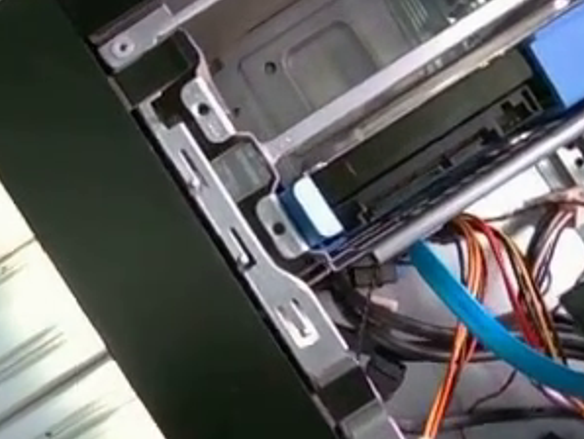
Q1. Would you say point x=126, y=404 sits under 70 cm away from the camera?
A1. Yep

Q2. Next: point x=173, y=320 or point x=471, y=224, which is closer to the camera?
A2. Point x=173, y=320

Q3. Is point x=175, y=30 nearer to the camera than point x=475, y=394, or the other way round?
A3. Point x=175, y=30

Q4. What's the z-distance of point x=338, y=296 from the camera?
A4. 30.1 cm

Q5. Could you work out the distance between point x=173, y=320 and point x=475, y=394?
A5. 21.0 cm

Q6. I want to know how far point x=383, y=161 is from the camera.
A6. 20.6 cm

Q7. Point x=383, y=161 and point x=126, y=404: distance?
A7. 20.9 cm

